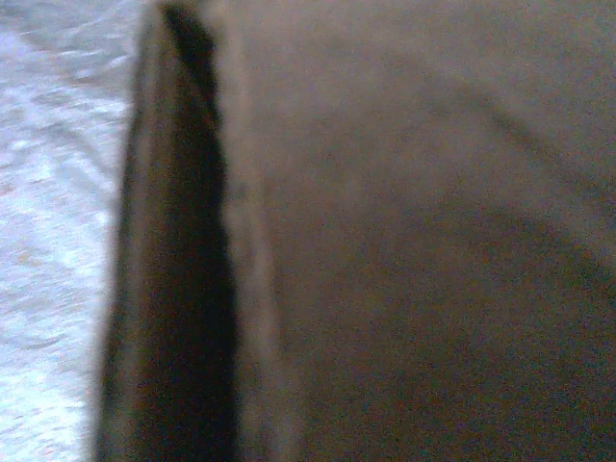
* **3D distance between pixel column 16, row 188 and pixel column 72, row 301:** 7.8 centimetres
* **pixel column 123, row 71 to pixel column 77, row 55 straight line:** 3.2 centimetres
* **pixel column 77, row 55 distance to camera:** 25.1 centimetres
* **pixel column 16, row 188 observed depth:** 22.6 centimetres
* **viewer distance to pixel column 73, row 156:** 23.6 centimetres
